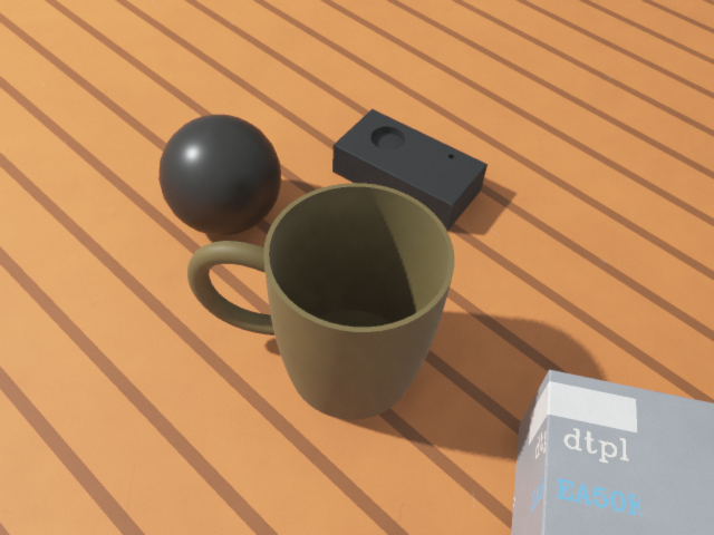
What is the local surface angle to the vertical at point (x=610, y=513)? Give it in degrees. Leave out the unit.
90
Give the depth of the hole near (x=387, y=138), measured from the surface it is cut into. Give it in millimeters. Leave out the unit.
5
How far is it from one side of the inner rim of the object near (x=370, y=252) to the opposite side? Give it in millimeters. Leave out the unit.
73
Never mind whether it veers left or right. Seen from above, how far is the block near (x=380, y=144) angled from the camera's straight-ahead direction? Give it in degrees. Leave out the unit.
59
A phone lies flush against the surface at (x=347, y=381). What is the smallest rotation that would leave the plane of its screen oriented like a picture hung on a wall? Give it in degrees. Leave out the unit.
3
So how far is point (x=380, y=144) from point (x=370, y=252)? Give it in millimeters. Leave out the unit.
114
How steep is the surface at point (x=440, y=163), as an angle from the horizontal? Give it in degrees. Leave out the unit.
0
